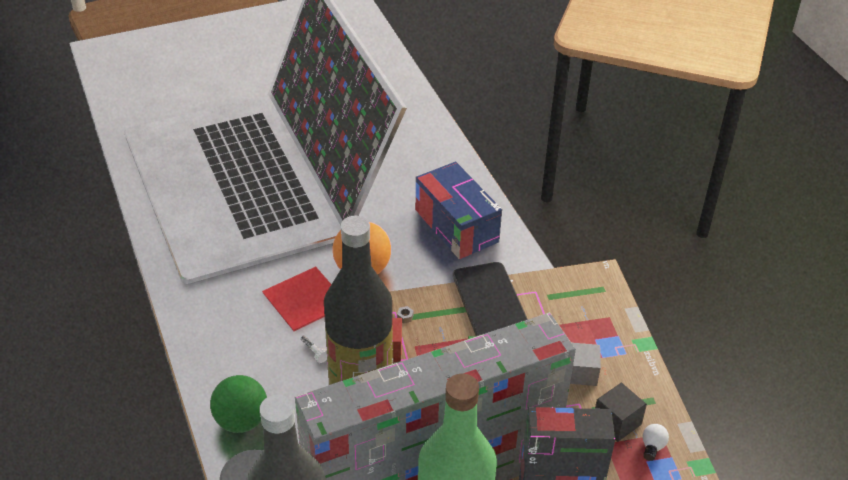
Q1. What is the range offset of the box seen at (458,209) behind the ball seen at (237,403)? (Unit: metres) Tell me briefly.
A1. About 0.24 metres further away.

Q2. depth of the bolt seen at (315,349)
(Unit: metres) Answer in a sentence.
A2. It's 1.43 metres away.

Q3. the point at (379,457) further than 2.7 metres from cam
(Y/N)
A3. N

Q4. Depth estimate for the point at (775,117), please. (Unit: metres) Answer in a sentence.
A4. The point at (775,117) sits about 3.02 metres away.

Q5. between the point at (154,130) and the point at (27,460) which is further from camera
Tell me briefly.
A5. The point at (27,460).

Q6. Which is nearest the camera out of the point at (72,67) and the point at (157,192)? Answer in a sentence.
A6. That would be the point at (157,192).

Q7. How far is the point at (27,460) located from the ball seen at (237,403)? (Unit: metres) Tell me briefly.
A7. Around 1.08 metres.

